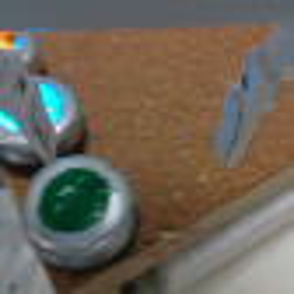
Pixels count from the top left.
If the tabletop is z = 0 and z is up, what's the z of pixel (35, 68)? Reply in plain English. It's 2.3 cm up.
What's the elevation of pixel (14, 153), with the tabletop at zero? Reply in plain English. Its height is 2.8 cm.
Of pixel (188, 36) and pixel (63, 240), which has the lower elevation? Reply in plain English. It's pixel (188, 36).
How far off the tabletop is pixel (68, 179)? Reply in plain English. It's 4.1 cm up.
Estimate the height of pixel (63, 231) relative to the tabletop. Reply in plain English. It's 3.6 cm up.
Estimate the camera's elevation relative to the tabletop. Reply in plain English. The camera is at 23.3 cm.
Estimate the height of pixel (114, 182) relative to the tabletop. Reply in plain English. It's 3.5 cm up.
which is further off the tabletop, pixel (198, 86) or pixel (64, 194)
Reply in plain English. It's pixel (64, 194).
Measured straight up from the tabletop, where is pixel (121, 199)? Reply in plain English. Its height is 3.4 cm.
